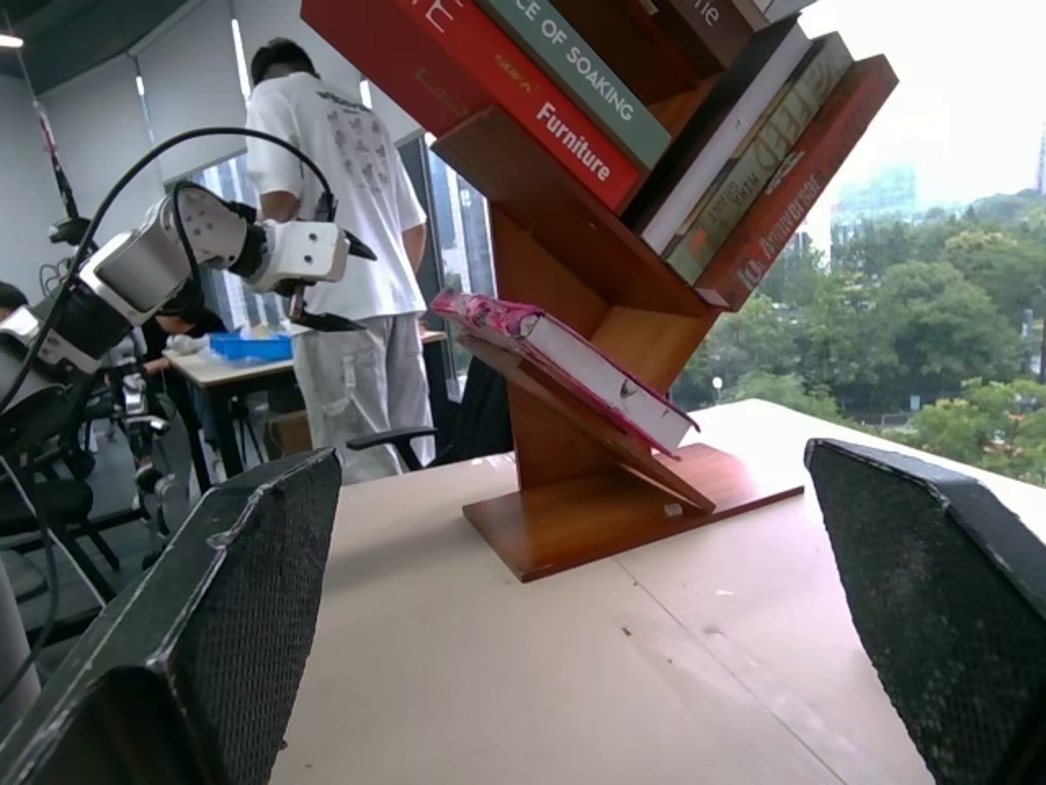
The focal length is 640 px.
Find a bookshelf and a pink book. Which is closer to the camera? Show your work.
Bookshelf: at (641, 507), depth ≈ 59.8 cm
Pink book: at (525, 331), depth ≈ 41.7 cm
Comparison: 41.7 < 59.8
Answer: pink book
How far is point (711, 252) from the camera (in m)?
0.509
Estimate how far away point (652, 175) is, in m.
0.515
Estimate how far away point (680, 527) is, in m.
0.554
